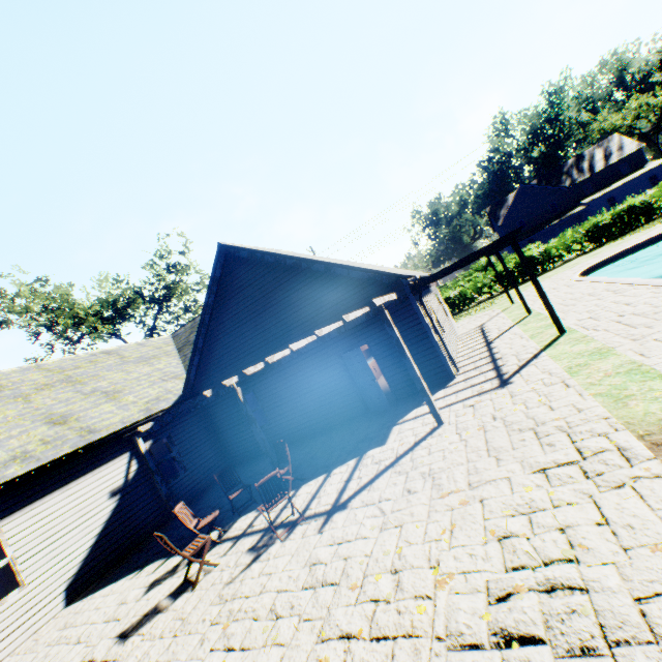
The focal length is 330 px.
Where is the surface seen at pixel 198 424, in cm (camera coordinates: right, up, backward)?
(-551, -388, -1372)

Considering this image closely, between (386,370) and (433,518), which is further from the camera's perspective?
(386,370)

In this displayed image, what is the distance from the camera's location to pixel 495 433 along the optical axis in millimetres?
5879

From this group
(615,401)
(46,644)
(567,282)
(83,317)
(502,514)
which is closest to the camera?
(502,514)

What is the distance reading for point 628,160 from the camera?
49531mm

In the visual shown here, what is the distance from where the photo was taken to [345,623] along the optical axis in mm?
3637

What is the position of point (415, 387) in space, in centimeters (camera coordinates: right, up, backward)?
(274, -183, -1077)

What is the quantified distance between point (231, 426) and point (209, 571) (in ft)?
25.5

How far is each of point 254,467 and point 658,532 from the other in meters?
11.3

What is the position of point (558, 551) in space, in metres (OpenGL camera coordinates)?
(2.19, -2.13, -3.20)

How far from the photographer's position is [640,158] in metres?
49.0

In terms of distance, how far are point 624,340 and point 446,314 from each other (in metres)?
10.8

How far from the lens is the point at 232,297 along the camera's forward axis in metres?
12.8

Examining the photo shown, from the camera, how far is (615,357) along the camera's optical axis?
6.42 meters

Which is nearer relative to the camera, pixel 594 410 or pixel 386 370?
pixel 594 410

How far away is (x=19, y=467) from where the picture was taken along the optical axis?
8.62 m

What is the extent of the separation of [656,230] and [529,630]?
76.4 feet

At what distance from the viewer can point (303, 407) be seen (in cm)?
1241

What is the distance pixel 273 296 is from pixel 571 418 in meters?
9.45

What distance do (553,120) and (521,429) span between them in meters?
79.6

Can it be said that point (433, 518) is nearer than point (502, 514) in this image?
No

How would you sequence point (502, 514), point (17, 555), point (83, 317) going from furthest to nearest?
1. point (83, 317)
2. point (17, 555)
3. point (502, 514)

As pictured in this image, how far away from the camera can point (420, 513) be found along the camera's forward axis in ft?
15.8
